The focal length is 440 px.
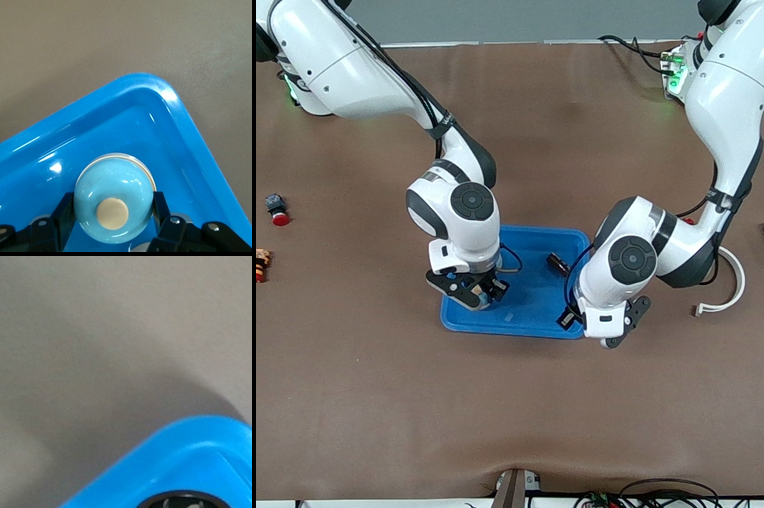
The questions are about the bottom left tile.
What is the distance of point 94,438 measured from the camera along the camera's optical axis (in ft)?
0.73

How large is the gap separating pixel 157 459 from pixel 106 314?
0.239 ft

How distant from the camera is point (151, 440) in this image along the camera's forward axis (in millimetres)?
187

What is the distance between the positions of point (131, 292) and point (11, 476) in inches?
4.33

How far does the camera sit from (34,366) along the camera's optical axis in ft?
0.73

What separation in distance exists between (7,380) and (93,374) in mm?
41

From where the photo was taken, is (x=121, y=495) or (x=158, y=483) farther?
(x=158, y=483)

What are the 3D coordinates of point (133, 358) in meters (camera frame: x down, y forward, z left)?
(-0.011, 0.215, -0.004)

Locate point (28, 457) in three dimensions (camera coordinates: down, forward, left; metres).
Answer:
(0.038, 0.230, 0.048)

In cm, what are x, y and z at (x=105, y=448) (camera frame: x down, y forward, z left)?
(3.4, 22.4, 1.0)

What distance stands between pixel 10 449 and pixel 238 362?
12.0 centimetres

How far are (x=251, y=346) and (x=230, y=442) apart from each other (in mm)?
52

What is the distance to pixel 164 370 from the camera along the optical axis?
214 mm

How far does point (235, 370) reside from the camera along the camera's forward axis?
0.685ft

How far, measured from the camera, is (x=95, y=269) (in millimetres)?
211

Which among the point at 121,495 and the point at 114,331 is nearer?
the point at 121,495

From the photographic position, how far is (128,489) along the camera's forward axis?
19.2 centimetres

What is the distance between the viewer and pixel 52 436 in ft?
0.74

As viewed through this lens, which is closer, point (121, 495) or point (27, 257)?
point (121, 495)

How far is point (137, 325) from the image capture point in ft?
0.70

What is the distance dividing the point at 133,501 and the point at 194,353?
0.266ft
